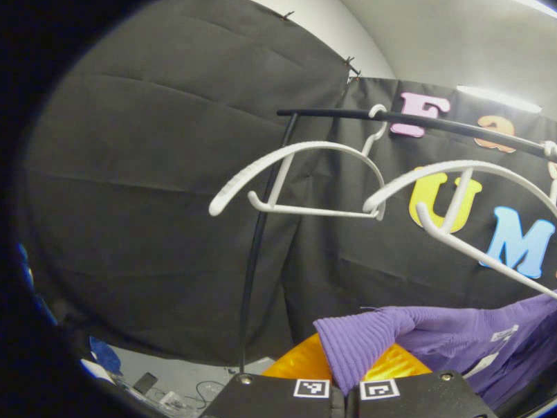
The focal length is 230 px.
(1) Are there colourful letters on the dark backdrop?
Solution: Yes, there are.
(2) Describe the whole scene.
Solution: A gripper with orange fingers holds a purple garment with a ribbed edge near a black clothes rail. White hangers hang empty on the rail, and a black cloth with bright letters on it covers the wall behind. Some cables and small items lie on the pale floor at the lower left.
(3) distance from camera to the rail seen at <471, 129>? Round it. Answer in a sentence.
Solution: It's about 19 centimeters away.
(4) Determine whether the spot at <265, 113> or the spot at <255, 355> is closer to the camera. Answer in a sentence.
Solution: The spot at <265, 113> sits closer.
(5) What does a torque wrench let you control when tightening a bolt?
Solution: How much turning force is applied
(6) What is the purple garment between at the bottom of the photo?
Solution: The gripper's orange fingers
